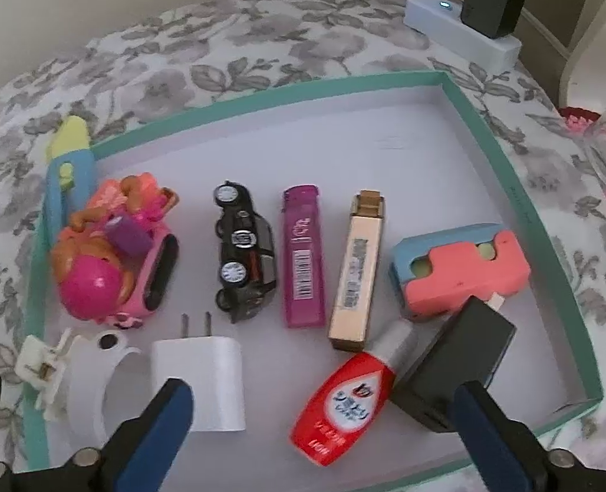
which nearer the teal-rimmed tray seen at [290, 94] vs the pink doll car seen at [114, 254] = The pink doll car
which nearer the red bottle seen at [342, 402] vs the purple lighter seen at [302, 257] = The red bottle
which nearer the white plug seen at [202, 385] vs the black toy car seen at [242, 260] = The white plug
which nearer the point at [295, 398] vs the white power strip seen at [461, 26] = The point at [295, 398]
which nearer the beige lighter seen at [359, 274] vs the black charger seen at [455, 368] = The black charger
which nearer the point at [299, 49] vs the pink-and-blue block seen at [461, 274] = The pink-and-blue block seen at [461, 274]
